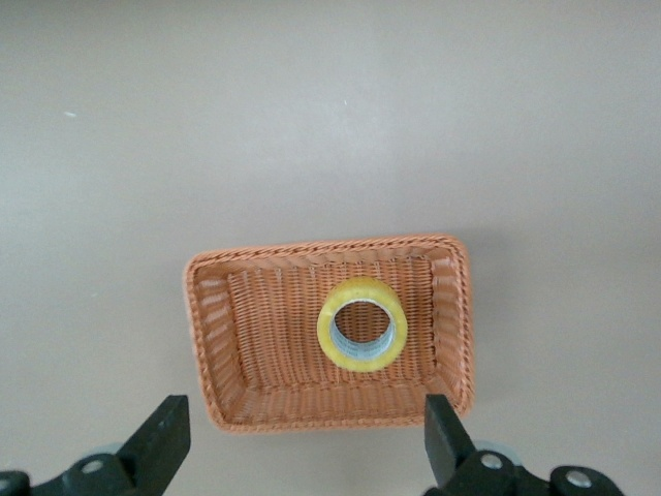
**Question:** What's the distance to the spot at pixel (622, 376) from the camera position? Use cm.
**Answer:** 54.3 centimetres

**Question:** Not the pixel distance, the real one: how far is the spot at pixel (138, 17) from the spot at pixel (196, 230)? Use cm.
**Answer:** 27.4 centimetres

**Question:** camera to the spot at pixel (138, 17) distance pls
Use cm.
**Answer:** 49.5 centimetres

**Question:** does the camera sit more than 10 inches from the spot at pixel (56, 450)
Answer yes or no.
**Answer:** yes

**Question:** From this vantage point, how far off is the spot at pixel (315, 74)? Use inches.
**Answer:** 19.5 inches

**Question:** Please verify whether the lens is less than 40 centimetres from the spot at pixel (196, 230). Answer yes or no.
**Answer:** no

